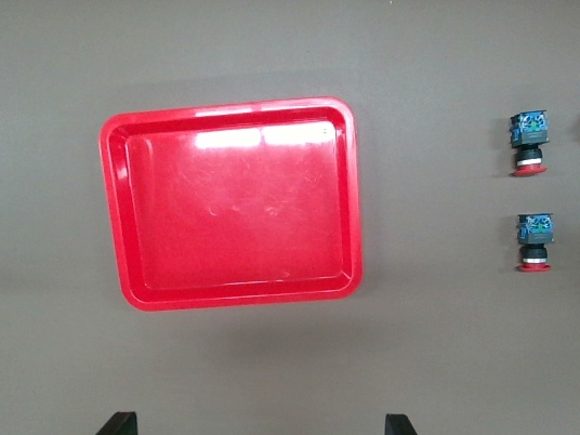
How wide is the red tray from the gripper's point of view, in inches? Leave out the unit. 13.1
